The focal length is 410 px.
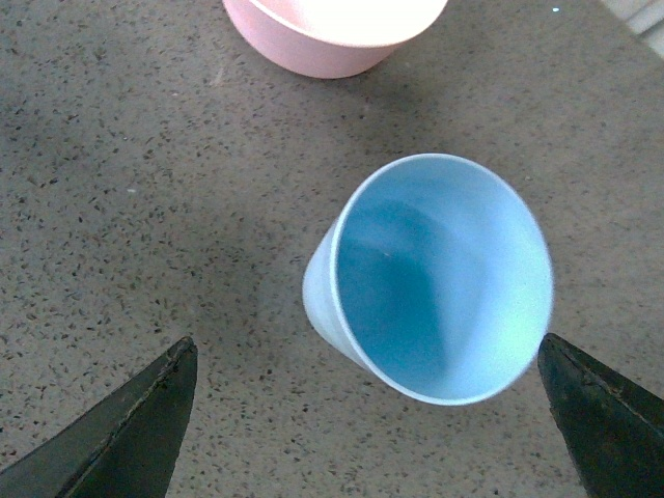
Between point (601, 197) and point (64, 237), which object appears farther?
point (601, 197)

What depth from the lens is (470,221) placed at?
15.1 cm

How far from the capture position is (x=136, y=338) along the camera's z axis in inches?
6.57

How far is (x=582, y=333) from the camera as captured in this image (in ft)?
0.789

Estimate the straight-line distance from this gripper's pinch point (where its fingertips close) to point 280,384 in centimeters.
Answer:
9.4

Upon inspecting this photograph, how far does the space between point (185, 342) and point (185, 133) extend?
0.126 m

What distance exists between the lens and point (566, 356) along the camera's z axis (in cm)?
8.9

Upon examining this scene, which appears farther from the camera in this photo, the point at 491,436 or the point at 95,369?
the point at 491,436

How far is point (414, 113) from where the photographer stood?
0.231 meters

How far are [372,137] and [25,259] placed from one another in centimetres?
16.6

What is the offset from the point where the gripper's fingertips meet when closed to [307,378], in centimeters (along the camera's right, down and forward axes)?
(-1.9, 3.3, 8.5)

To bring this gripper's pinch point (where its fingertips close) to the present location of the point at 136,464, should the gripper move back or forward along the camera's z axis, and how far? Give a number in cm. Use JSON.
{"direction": "back", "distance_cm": 2.7}

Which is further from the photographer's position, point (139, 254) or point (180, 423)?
point (139, 254)

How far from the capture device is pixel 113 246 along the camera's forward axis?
0.171 m

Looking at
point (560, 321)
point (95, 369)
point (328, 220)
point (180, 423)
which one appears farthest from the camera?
point (560, 321)

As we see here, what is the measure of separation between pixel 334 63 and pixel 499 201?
0.104 meters

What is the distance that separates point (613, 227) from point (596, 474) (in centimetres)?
23.2

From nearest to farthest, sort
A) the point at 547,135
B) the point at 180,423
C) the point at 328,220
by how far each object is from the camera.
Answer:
the point at 180,423
the point at 328,220
the point at 547,135

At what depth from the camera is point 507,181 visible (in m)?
0.243

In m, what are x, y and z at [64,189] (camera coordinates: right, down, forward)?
(-0.110, -0.027, 0.169)

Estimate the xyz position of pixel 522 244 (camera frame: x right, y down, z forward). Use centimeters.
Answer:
(6.4, -0.3, 13.9)

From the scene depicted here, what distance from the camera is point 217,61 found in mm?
200

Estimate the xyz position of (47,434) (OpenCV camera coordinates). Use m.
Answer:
(-0.106, 0.067, 0.152)

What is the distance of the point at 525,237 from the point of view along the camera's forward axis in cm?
13.7

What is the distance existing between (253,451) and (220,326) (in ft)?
0.179

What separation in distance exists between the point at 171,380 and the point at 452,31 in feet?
0.842

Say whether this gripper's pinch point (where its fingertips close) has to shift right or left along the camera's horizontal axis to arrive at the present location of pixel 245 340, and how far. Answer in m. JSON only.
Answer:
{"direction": "left", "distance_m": 0.046}
